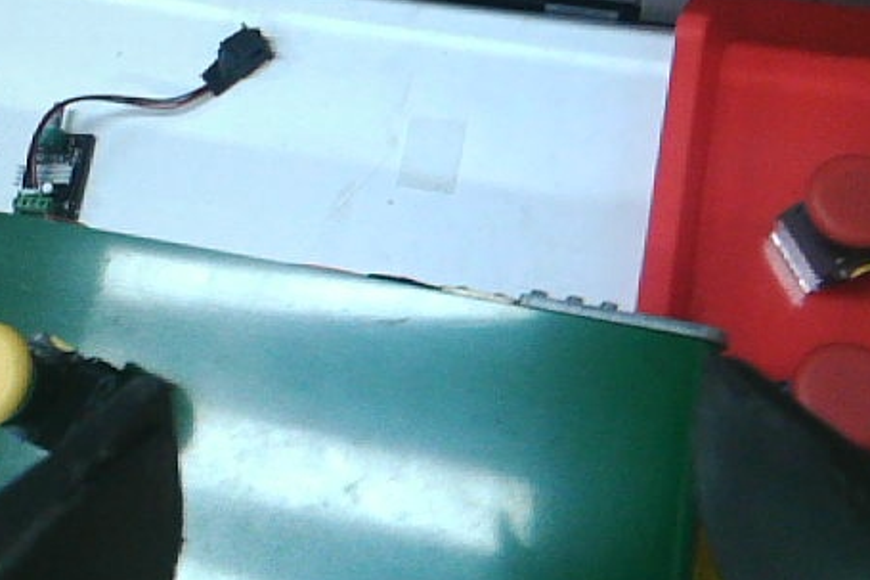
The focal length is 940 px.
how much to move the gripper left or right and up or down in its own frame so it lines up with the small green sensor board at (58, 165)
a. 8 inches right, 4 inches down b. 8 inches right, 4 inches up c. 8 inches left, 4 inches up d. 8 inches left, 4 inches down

d. 8 inches left, 4 inches down

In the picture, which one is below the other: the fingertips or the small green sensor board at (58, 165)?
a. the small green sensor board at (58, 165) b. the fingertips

b. the fingertips

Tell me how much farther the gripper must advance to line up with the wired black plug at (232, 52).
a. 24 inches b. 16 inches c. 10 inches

b. 16 inches

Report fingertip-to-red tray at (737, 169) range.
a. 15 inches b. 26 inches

a. 15 inches

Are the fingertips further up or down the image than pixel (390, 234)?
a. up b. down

b. down

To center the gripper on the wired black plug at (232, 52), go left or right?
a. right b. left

b. left

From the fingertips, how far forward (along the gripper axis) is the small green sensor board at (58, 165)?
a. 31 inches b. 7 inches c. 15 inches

c. 15 inches

